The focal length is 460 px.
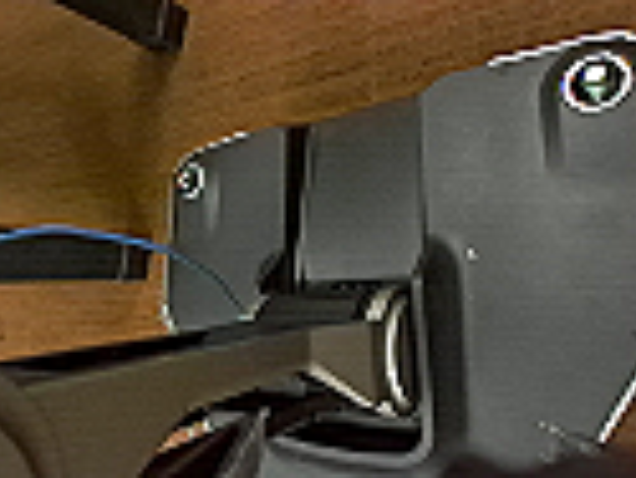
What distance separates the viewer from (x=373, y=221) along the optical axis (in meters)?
0.566

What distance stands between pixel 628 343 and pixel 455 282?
6.03 inches

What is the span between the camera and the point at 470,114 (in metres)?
0.479

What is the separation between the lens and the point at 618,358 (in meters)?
0.377

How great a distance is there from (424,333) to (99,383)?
295 millimetres

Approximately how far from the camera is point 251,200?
64.0cm

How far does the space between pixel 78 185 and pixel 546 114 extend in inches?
41.06

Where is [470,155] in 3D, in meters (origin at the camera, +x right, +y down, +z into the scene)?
(0.159, -0.088, 0.473)

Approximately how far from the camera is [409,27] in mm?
697

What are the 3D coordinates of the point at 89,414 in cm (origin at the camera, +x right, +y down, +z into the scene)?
(-9.7, 7.5, 19.9)

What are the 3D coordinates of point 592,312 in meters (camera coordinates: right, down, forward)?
(0.241, 0.065, 0.395)

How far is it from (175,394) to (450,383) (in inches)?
11.45

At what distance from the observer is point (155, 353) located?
31.8 centimetres

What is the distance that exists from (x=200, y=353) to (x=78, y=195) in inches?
39.50

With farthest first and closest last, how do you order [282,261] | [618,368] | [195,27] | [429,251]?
[195,27], [282,261], [429,251], [618,368]

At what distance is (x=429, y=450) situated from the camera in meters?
0.424

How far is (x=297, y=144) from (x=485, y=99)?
0.862ft

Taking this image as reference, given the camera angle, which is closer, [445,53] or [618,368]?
[618,368]

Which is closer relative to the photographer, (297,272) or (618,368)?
(618,368)

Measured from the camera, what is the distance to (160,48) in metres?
1.071

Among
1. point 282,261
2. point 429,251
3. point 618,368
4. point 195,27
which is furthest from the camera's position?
point 195,27

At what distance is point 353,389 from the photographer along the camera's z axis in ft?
1.259

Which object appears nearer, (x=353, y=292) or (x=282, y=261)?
(x=353, y=292)
